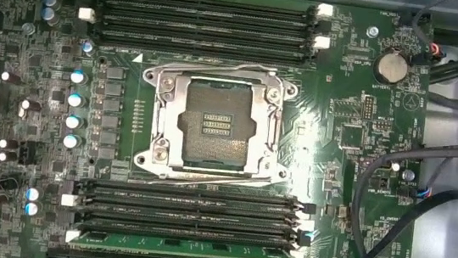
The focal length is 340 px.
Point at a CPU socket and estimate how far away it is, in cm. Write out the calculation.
Position in the image: (215, 134)
Edge pixels: (214, 182), (217, 67)
Span in pixels = √((217 − 214)² + (182 − 67)²) = 115 px
Real span ≈ 7.6 cm
Depth = focal length × real span / span in pixels = 340 × 7.6 / 115 = 22.5 cm
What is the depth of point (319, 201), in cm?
22.6
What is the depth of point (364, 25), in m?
0.228
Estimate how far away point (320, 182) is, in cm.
22.6
